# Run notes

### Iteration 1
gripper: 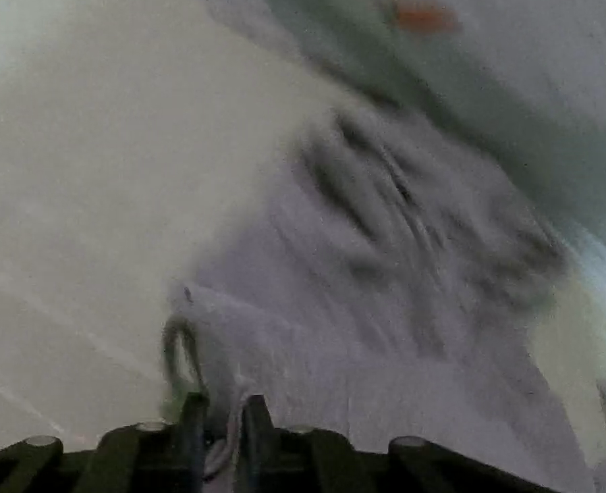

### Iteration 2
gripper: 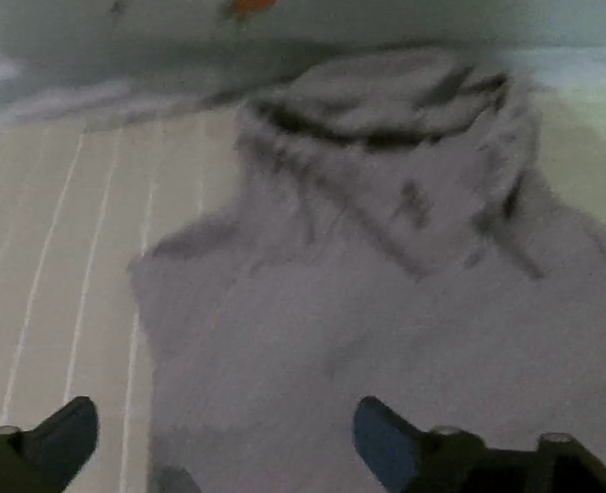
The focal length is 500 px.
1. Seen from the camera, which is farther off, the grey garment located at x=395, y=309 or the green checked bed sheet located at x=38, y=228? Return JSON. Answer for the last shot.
{"result": "green checked bed sheet"}

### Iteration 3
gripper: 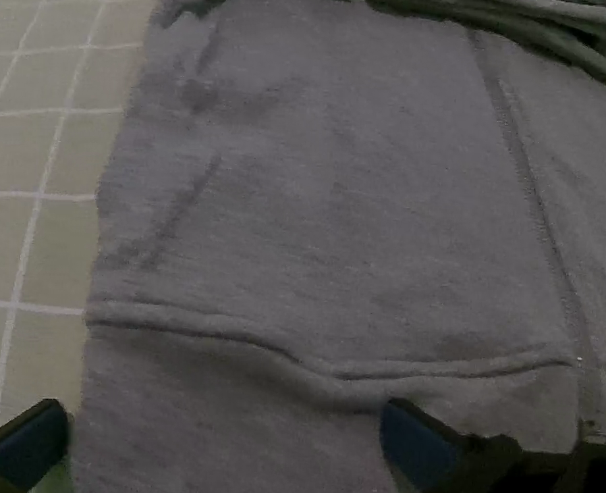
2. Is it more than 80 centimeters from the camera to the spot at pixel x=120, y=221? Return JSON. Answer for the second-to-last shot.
{"result": false}
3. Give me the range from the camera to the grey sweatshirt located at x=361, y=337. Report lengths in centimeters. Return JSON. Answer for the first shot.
{"result_cm": 28.8}
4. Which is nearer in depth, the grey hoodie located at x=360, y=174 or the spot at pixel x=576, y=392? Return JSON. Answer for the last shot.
{"result": "spot at pixel x=576, y=392"}
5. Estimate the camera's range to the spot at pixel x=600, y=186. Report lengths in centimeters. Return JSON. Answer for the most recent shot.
{"result_cm": 23.9}
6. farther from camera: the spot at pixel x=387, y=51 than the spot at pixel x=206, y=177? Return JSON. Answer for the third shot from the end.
{"result": true}
